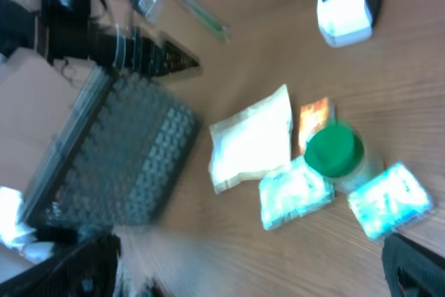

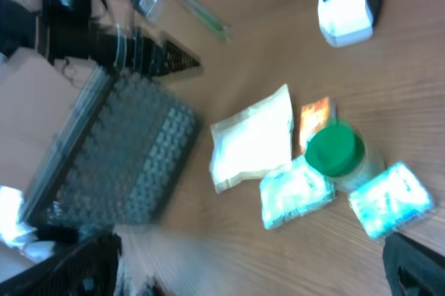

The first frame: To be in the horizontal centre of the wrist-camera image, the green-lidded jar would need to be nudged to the left.
